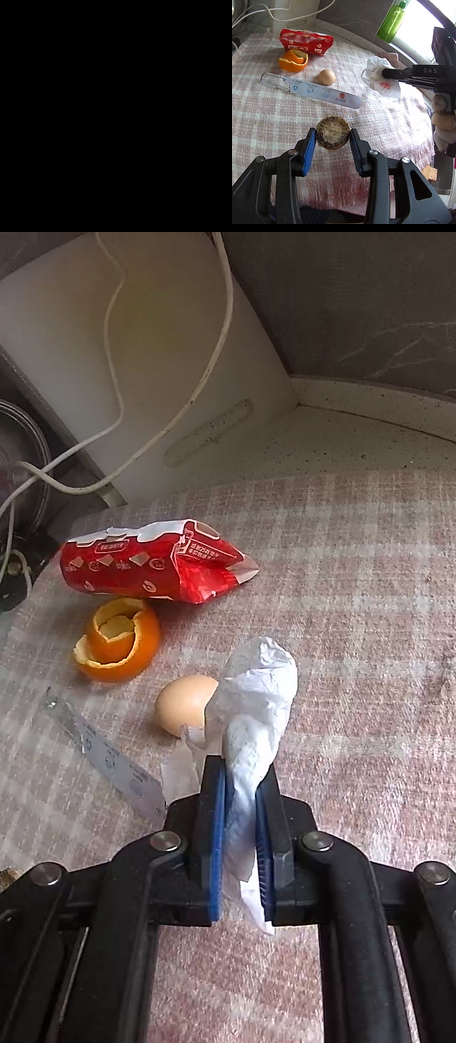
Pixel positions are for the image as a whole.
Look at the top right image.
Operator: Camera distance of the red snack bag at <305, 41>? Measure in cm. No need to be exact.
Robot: 23 centimeters
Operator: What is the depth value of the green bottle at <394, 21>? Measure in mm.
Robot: 372 millimeters
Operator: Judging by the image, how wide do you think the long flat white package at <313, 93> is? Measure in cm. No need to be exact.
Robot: 3 centimeters
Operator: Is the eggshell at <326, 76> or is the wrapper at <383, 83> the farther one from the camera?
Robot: the eggshell
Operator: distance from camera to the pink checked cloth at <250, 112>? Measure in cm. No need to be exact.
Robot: 17 centimeters
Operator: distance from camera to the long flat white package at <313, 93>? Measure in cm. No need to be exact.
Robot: 22 centimeters
